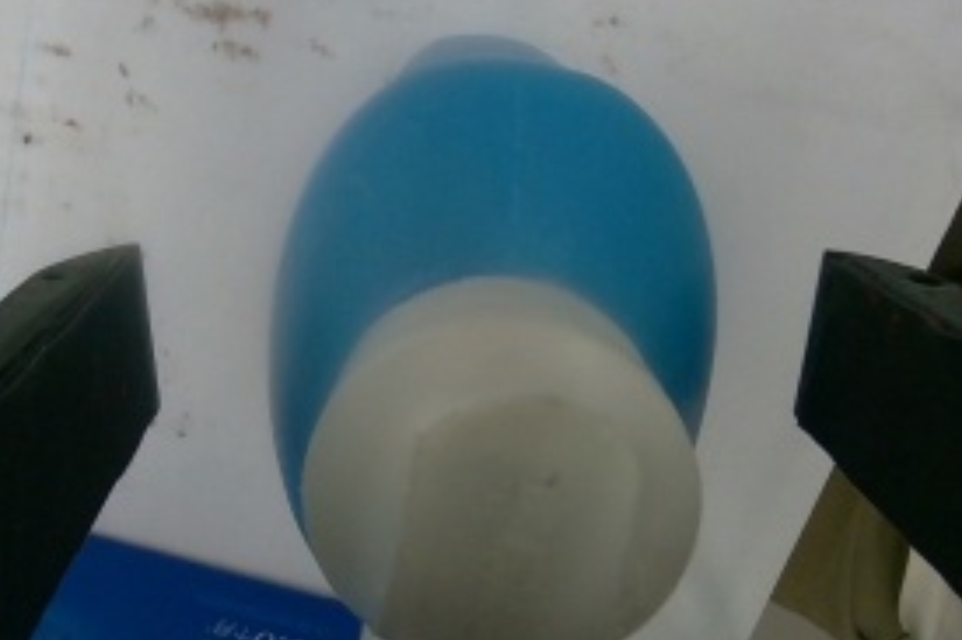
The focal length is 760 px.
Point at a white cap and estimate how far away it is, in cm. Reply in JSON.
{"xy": [505, 491], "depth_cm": 5.2}
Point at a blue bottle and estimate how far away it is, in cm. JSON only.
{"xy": [494, 326], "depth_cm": 5.9}
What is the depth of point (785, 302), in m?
0.247
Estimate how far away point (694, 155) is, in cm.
23.9
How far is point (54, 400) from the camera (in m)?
0.074
